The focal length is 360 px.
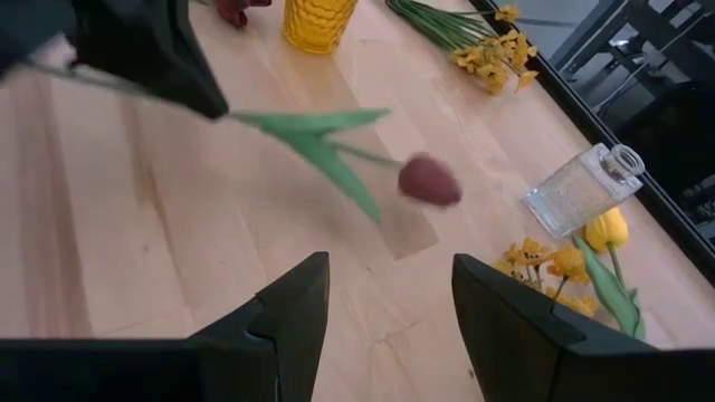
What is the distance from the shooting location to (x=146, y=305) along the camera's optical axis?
0.201 metres

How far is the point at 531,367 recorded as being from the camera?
0.217 ft

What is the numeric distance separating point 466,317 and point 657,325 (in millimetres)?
356

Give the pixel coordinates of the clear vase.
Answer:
[581,191]

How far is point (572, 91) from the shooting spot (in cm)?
48.2

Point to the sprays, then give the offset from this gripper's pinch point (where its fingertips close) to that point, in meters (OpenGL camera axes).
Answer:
(491,50), offset (0.148, 0.202, -0.323)

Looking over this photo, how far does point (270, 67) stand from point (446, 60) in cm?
22.7

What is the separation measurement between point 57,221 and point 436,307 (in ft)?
0.811

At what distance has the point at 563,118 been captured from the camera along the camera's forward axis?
0.471 metres

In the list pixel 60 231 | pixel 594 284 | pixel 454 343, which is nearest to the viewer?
pixel 60 231

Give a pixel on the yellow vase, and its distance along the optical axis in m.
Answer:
(318, 22), 0.340 m

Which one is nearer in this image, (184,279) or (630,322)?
(184,279)

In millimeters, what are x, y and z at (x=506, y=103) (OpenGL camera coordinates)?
(181, 123, -442)

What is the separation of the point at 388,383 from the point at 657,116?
8.089 ft

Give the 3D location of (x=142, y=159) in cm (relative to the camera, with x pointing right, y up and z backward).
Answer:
(-14.9, 3.0, -24.6)

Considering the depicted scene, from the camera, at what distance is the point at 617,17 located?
2.034 meters

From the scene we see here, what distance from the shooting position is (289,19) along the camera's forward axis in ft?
1.147

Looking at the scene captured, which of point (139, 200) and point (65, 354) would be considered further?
point (139, 200)

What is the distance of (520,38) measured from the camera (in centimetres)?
43.4

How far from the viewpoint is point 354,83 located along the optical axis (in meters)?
0.365
